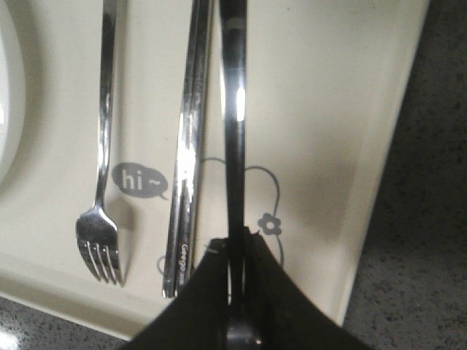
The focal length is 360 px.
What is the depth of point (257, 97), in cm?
16.8
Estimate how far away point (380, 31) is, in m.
0.150
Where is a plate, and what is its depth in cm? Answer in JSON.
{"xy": [330, 62], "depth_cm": 15.7}
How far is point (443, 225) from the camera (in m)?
0.159
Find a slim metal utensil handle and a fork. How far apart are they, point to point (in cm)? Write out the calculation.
Slim metal utensil handle: at (180, 242), depth ≈ 18.9 cm
Fork: at (96, 231), depth ≈ 18.7 cm
Gap across the image ≈ 4.4 cm
Depth gap = 18.9 - 18.7 = 0.2 cm
Straight-line distance = √(gap across the image² + depth gap²) = √(4.4² + 0.2²) = 4.4 cm
